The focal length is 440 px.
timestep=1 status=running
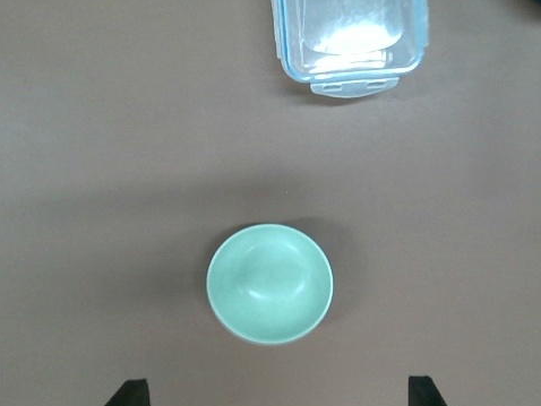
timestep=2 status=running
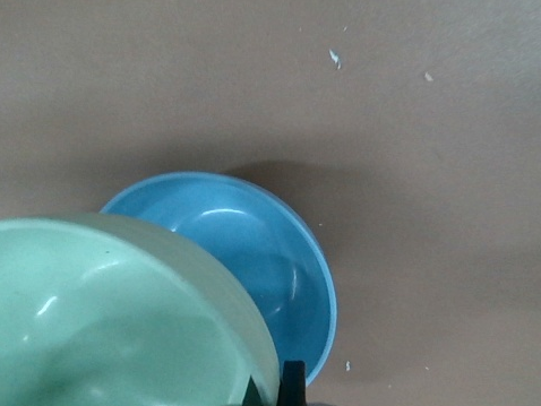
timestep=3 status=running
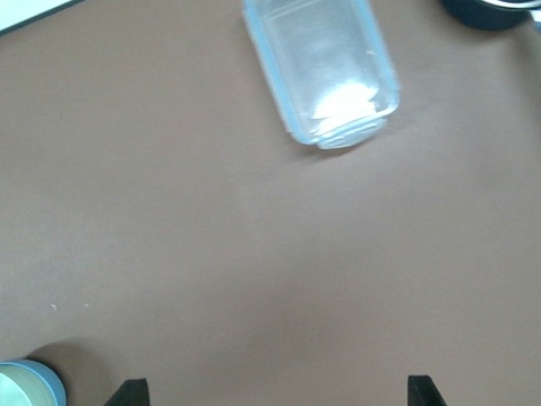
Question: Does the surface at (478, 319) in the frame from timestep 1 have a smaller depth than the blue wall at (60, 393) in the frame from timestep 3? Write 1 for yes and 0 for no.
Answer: 1

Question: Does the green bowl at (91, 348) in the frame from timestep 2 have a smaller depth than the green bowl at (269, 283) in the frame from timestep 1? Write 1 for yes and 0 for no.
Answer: 1

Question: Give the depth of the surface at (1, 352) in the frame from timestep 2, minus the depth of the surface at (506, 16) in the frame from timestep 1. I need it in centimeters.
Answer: -28.4 cm

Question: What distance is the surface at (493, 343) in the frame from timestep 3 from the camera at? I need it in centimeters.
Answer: 56.1 cm

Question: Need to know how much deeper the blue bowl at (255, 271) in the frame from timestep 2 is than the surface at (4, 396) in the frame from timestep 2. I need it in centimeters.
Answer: 9.4 cm

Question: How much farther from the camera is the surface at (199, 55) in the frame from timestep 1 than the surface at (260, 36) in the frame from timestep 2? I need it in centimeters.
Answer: 24.3 cm

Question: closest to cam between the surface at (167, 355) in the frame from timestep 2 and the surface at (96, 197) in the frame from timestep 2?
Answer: the surface at (167, 355) in the frame from timestep 2

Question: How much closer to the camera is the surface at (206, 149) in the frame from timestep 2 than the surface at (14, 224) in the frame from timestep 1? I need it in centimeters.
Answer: 26.8 cm

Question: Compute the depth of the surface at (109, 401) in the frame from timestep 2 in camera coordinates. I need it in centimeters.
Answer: 17.4 cm

